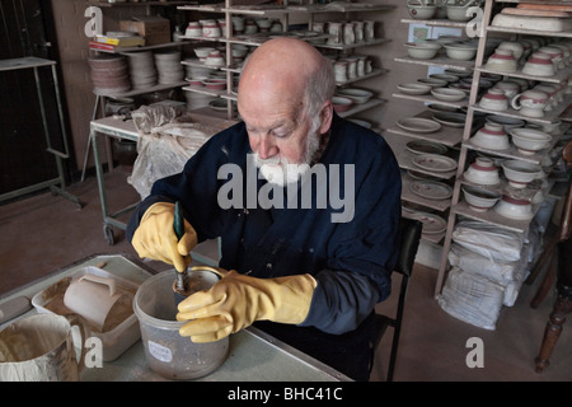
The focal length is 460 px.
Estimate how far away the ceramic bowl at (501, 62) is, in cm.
221.7
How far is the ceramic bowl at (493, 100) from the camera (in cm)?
228.7
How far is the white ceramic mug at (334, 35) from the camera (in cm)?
318.9
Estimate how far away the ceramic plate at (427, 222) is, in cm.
286.5
